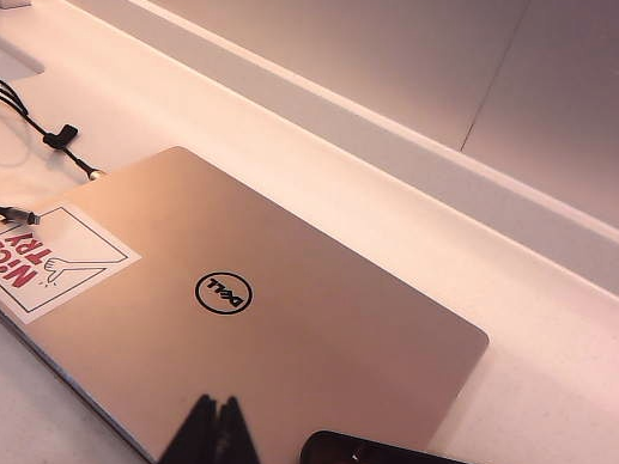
Hit the silver laptop from its right side, as seen in the image: would it move toward the picture's middle?
no
Is more or less of the silver laptop found on the photo's left half than on its right half?
more
